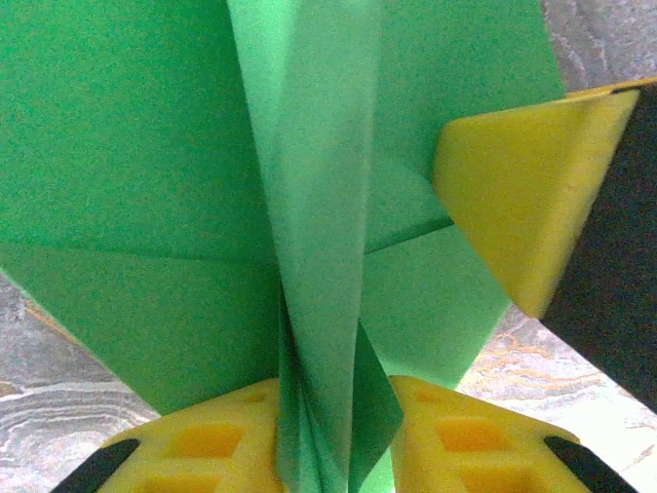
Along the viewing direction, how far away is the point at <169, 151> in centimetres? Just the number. 8.1
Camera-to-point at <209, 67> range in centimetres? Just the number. 8.0
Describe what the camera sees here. A large piece of folded green paper fills most of the view, with a raised fold running down the middle between two yellow gripper fingers. A yellow and black object juts in from the right. Underneath is a greyish surface with a wavy, grain-like pattern.
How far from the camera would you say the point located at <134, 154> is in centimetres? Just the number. 8.0
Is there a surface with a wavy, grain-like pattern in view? Yes, there is.
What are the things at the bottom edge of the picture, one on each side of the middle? The yellow gripper fingers
